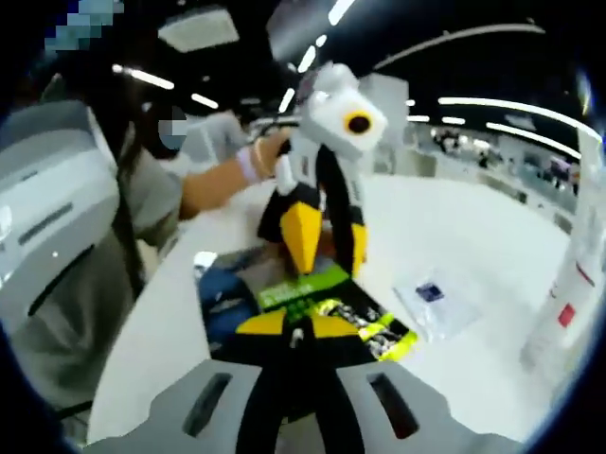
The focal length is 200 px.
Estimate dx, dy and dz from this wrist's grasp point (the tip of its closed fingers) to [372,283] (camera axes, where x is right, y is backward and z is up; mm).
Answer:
(60, -58, 0)

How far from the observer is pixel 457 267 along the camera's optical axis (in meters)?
0.204

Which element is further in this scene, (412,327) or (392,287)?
(392,287)

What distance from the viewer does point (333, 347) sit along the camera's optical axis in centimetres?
7.6

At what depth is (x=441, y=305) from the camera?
0.495 ft

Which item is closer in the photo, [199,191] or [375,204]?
[199,191]

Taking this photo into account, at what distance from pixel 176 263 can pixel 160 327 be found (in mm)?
88

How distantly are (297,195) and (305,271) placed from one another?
0.175ft

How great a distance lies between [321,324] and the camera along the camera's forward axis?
9.6 cm

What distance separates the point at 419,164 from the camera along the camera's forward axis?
8.787 ft

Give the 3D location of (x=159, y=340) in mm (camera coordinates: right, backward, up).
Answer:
(-107, -107, -86)

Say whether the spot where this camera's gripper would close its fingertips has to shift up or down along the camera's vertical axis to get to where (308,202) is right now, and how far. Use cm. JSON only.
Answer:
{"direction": "up", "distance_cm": 7.3}

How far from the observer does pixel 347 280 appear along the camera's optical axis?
0.447 ft

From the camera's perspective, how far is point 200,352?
0.108 metres

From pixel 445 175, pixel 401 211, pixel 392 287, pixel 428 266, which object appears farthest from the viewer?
pixel 445 175

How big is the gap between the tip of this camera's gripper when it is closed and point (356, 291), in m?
0.029

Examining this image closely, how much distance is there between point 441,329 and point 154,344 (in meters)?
0.233

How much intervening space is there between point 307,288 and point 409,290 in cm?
11.7

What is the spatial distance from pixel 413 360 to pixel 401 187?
0.525 m

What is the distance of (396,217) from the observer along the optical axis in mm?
335

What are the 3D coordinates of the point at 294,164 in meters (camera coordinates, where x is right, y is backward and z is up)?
(-0.004, -0.150, 0.048)

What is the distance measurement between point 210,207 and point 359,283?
264 mm

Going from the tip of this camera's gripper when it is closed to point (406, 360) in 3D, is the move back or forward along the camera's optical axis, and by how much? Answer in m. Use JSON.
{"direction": "back", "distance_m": 0.021}

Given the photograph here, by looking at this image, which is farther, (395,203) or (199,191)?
(395,203)

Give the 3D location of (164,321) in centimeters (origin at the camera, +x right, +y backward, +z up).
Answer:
(-11.1, -12.4, -7.7)

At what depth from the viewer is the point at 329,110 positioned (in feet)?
0.448

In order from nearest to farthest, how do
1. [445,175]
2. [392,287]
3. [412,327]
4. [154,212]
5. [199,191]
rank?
1. [412,327]
2. [392,287]
3. [154,212]
4. [199,191]
5. [445,175]
